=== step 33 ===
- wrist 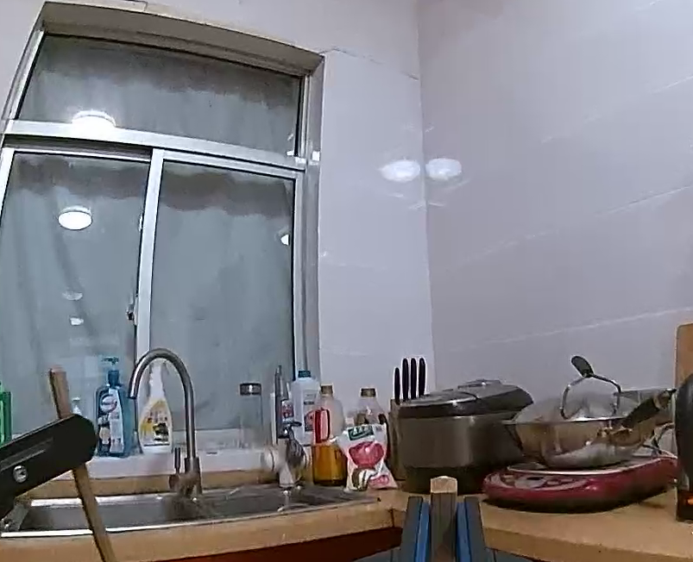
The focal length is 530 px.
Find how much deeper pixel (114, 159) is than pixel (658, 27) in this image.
Estimated 0.51 meters.
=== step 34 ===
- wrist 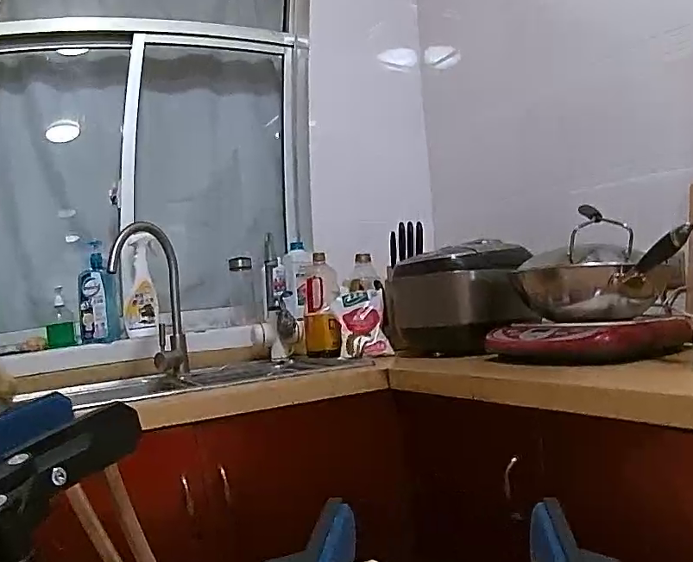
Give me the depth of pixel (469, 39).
Estimated at 1.62 meters.
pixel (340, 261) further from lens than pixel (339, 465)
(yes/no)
yes
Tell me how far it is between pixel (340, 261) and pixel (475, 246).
About 0.43 meters apart.
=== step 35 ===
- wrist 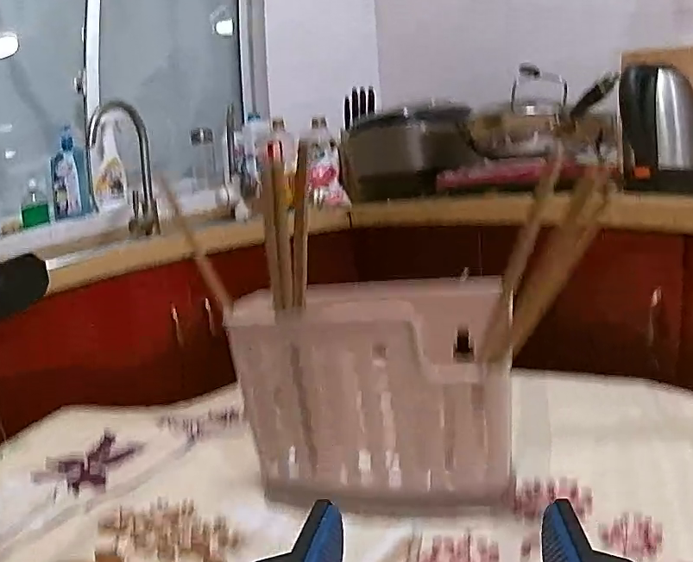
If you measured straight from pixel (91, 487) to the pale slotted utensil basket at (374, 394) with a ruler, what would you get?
Close to 0.31 meters.
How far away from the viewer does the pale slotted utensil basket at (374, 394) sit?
I'd say 0.32 meters.
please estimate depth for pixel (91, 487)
Somewhere near 0.43 meters.
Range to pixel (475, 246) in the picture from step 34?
Looks like 1.12 meters.
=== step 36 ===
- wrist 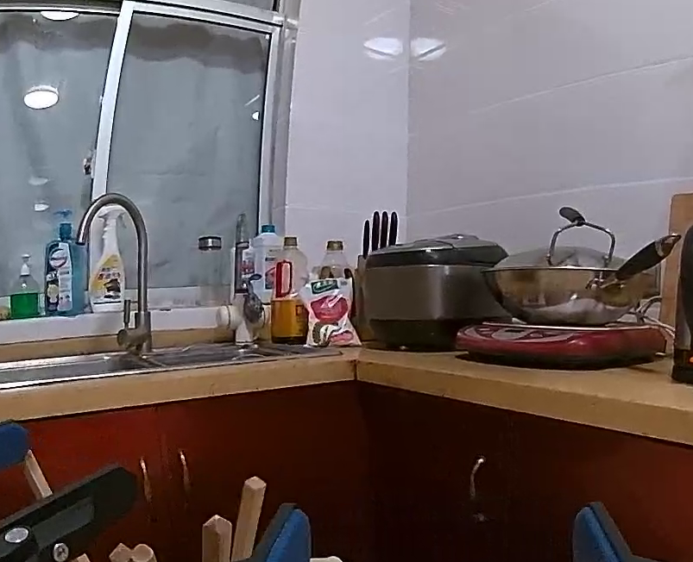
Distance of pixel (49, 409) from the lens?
Depth: 0.69 meters.
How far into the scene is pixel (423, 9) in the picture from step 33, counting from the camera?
Roughly 2.22 meters.
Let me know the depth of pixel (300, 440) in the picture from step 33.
Pixel (300, 440) in the picture from step 33 sits about 1.41 meters away.
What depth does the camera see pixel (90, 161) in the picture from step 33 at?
About 1.66 meters.
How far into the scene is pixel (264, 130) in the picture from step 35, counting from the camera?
1.49 meters or so.
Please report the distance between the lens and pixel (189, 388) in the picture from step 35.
Its depth is about 0.95 meters.
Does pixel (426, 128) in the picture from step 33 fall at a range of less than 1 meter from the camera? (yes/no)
no
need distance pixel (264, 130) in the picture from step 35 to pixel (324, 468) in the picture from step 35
Estimated: 1.30 meters.
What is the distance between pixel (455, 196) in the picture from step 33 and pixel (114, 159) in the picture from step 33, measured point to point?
I get 1.19 meters.
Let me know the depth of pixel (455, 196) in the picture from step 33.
The depth is 1.86 meters.
